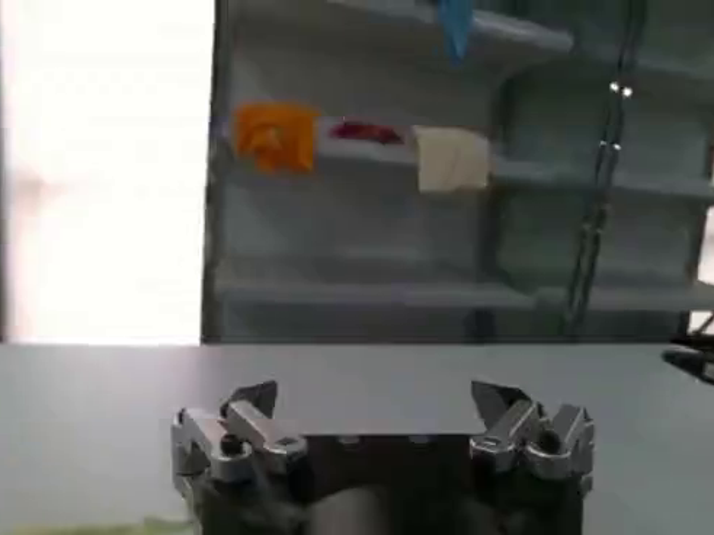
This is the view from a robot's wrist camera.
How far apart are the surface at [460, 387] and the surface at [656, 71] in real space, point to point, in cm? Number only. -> 138
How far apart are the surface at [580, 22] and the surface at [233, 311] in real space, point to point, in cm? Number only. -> 145
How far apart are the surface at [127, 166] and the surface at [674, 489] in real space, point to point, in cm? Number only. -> 162
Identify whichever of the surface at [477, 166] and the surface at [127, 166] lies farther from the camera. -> surface at [127, 166]
